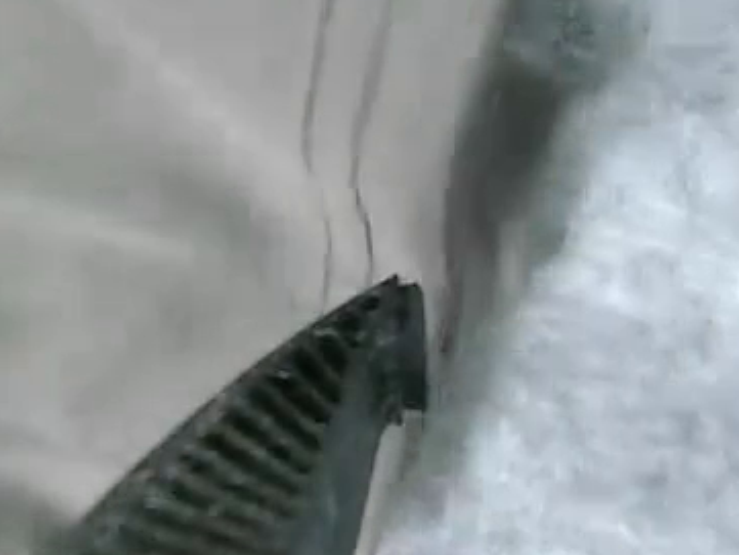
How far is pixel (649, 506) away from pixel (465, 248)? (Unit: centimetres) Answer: approx. 7.0 centimetres
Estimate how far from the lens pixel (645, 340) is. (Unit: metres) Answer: approx. 0.164 metres
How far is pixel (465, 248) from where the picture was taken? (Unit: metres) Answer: approx. 0.159 metres
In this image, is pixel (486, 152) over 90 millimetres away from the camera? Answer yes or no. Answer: yes
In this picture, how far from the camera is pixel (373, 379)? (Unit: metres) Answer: approx. 0.117 metres
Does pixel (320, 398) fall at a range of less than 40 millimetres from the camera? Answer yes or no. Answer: no
